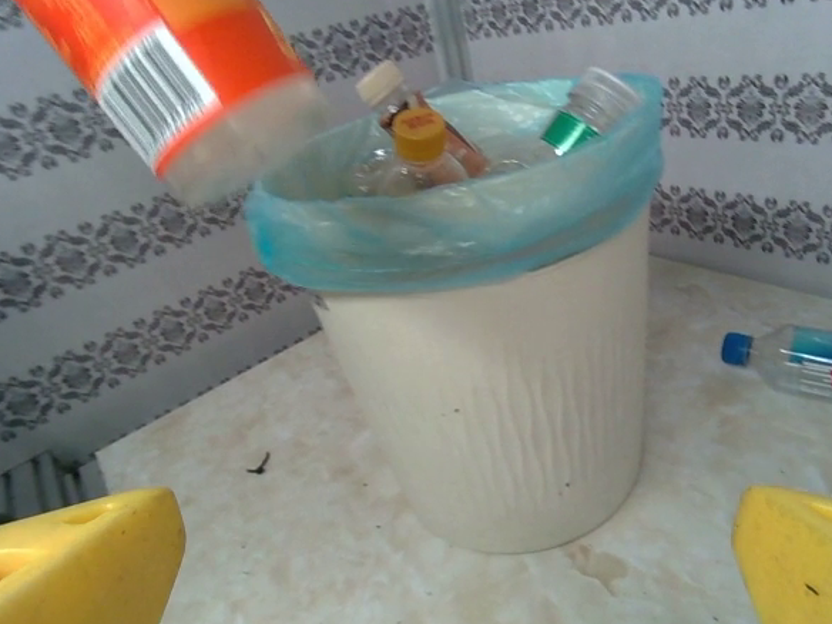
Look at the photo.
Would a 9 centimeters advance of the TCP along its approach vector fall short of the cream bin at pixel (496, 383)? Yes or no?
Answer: yes
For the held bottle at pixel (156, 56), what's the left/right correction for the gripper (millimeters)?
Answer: 79 millimeters to the left
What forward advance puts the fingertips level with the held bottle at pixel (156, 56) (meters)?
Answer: 0.092 meters
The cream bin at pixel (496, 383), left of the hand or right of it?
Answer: right
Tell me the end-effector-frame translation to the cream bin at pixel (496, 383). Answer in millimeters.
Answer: 25 millimeters to the right, 113 millimeters down, 208 millimeters forward
